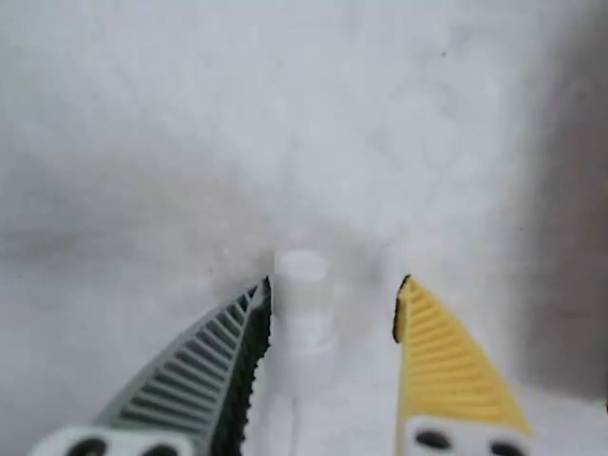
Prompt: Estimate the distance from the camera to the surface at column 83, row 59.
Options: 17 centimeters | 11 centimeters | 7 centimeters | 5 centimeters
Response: 11 centimeters

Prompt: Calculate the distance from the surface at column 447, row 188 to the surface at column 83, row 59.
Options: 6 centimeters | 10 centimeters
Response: 10 centimeters

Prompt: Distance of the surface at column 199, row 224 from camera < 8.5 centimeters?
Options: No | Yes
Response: No

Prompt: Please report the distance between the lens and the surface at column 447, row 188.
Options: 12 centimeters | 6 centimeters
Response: 12 centimeters

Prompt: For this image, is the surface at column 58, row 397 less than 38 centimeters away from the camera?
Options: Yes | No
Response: Yes

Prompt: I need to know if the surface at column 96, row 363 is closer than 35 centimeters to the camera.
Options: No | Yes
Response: Yes

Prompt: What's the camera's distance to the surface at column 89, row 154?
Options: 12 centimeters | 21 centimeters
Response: 12 centimeters

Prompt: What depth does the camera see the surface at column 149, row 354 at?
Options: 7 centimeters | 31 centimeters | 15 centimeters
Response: 15 centimeters

